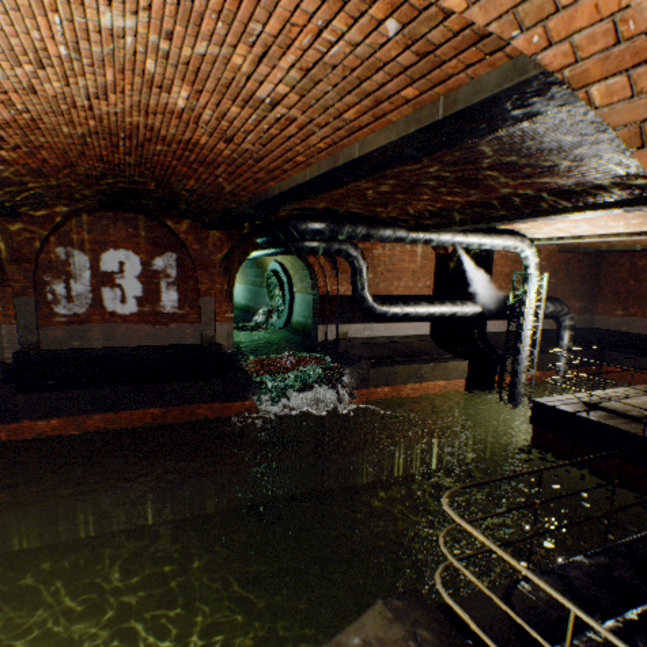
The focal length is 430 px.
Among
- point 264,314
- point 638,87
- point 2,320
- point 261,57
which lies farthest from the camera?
point 264,314

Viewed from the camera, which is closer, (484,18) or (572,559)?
(484,18)

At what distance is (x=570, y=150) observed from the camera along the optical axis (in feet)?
18.4

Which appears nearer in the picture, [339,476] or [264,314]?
[339,476]

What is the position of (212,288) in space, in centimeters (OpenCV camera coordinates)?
(-361, -107, 1438)

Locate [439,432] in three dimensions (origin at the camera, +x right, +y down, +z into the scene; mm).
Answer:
(4485, 4273, 16432)

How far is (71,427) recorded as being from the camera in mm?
11309

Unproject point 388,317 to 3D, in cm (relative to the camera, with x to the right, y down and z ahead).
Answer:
(216, -14, 1457)

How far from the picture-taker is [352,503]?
14529 mm

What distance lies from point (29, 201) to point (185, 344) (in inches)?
231

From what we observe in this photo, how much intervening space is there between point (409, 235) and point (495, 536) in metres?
9.59

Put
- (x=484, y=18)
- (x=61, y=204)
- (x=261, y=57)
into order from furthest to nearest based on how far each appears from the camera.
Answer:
(x=61, y=204), (x=261, y=57), (x=484, y=18)

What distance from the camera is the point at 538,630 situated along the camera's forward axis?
12.5ft

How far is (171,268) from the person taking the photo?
14031mm

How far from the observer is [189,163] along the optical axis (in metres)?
6.58

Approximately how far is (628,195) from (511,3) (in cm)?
638

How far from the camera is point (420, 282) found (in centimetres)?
1793

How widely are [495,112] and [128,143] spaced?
477 centimetres

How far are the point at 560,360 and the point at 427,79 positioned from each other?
18.2 meters

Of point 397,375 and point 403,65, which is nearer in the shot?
point 403,65

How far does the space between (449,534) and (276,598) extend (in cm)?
595

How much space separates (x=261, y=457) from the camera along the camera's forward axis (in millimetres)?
13577

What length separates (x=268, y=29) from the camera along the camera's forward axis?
2905 millimetres
